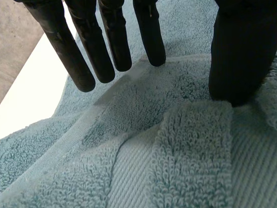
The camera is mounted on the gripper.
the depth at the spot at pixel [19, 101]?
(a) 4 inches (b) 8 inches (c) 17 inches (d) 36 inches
c
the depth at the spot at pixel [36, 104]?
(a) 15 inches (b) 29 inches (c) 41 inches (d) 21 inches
a
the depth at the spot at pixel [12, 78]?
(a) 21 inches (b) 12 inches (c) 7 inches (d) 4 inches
a
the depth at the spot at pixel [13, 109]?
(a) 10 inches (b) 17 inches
b
